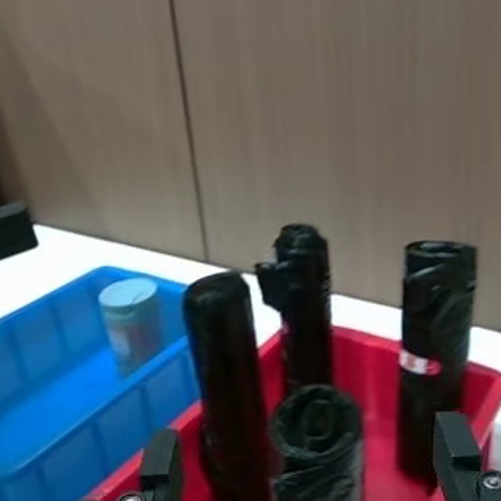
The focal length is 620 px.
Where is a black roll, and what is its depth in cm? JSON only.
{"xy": [315, 429], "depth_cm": 25.4}
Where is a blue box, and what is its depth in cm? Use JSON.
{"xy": [18, 416], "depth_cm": 52.4}
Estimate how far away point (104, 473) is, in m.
0.43
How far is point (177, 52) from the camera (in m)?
0.68
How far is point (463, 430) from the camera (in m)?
0.15
